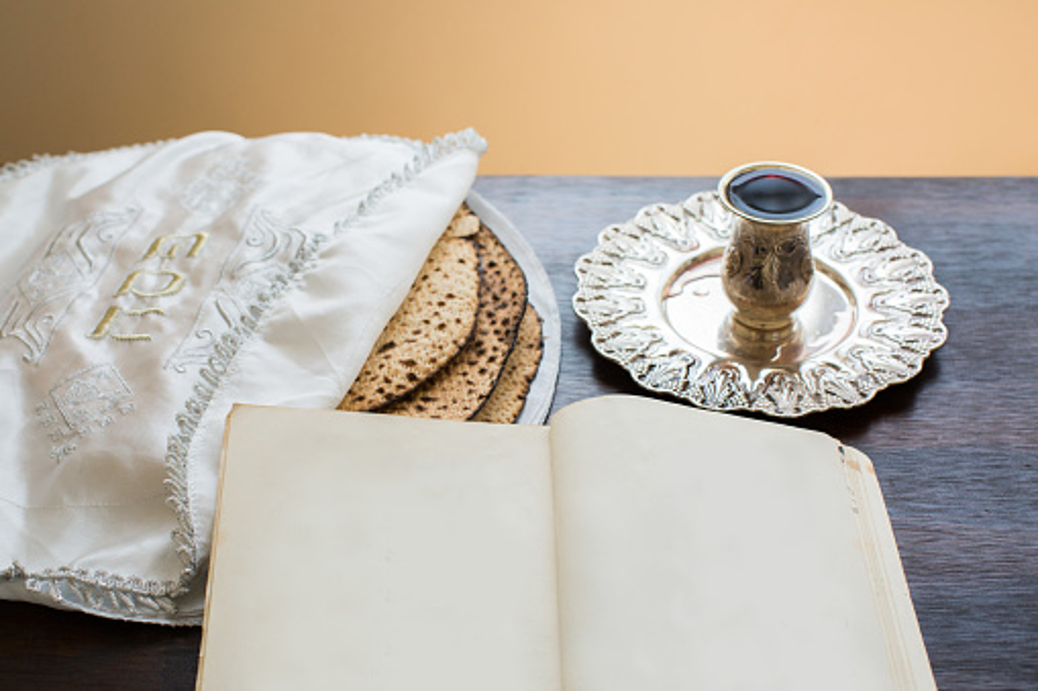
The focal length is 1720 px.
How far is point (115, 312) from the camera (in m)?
1.000
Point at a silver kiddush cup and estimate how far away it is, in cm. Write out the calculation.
Pixel: (769, 247)
Edges: (761, 341), (777, 164)
Size in the image = √((777 − 761)² + (341 − 164)²) = 178 px
Physical size ≈ 10.4 cm
Distance = focal length × physical size ÷ size in the image = 1720 × 10.4 ÷ 178 = 100.5 cm
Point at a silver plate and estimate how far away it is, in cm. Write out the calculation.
Pixel: (692, 310)
Edges: (574, 298), (945, 331)
Size in the image = √((945 − 574)² + (331 − 298)²) = 372 px
Physical size ≈ 22.9 cm
Distance = focal length × physical size ÷ size in the image = 1720 × 22.9 ÷ 372 = 105.9 cm
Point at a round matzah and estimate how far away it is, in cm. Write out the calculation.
Pixel: (482, 345)
Edges: (439, 416), (514, 261)
Size in the image = √((514 − 439)² + (416 − 261)²) = 172 px
Physical size ≈ 10.2 cm
Distance = focal length × physical size ÷ size in the image = 1720 × 10.2 ÷ 172 = 102.0 cm
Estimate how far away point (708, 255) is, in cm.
111.5
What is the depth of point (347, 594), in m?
0.829
